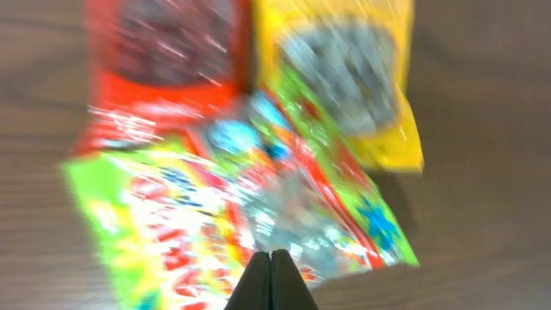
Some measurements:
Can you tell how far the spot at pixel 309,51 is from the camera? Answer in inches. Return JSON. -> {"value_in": 8.3}
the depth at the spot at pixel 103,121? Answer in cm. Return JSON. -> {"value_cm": 20.5}
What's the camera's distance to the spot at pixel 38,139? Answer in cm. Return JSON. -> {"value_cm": 22.6}
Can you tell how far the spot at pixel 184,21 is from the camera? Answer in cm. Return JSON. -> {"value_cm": 20.9}
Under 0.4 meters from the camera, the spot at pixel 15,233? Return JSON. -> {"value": true}
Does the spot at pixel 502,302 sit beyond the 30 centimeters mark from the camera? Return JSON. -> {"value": false}
